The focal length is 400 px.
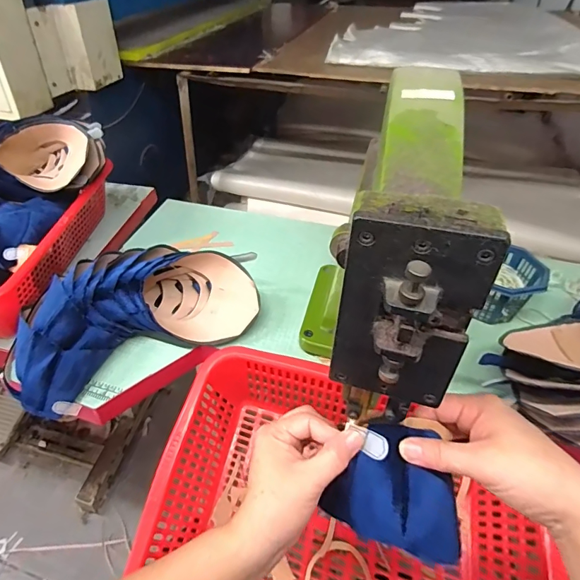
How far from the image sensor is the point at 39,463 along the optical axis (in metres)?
1.145

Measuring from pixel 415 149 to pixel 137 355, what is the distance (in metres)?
0.464

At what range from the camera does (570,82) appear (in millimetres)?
1085

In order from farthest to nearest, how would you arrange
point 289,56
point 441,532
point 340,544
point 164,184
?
point 164,184, point 289,56, point 340,544, point 441,532

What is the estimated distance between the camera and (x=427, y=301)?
0.232m

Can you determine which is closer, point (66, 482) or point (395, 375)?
point (395, 375)

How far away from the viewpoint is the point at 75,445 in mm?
1168

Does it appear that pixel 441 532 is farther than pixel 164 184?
No

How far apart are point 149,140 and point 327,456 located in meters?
1.538

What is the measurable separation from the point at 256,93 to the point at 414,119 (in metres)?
1.792

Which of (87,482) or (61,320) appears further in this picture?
(87,482)

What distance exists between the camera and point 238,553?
33.1cm

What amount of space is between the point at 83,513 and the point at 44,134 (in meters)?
0.960

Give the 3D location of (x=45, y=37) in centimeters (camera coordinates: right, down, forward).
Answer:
(-70.7, -73.1, 100.1)

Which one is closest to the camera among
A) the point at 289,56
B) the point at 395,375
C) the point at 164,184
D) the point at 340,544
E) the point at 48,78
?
the point at 395,375

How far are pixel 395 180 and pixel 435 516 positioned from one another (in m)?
0.256

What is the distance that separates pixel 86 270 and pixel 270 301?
11.43 inches

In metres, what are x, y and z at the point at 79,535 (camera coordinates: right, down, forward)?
(-0.546, 0.617, 1.073)

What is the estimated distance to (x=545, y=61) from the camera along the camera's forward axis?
3.797 feet

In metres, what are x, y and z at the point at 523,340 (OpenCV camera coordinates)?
(0.287, 0.056, 0.562)

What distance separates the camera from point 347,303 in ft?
0.861

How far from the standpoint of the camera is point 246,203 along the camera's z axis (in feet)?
5.410

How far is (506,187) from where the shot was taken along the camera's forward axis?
5.319ft
